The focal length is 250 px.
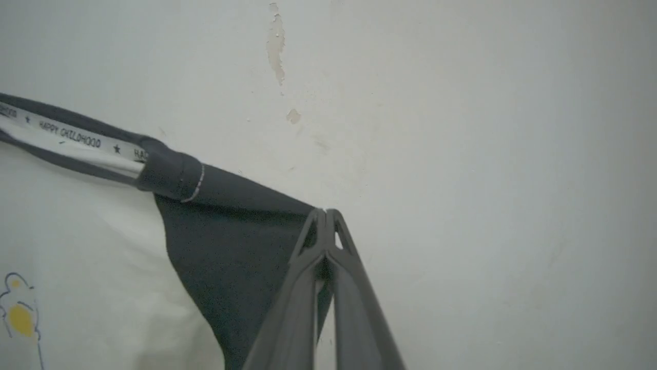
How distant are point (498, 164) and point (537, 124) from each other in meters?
0.059

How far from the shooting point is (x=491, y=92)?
0.785ft

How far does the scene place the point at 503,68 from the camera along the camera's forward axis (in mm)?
241

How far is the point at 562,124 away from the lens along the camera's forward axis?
24.7 cm

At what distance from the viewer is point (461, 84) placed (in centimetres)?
23.4

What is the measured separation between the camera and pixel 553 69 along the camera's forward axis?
0.248 m

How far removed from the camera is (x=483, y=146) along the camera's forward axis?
239mm

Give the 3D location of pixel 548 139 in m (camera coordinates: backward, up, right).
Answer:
(-0.246, 0.045, 0.223)

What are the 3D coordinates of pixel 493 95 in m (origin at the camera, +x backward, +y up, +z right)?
(-0.239, 0.085, 0.160)

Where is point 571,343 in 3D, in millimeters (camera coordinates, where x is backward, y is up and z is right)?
(-296, -198, 306)

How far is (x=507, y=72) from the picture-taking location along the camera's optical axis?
0.794 ft

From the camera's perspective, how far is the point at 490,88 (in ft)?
0.784

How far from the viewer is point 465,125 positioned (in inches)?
9.30
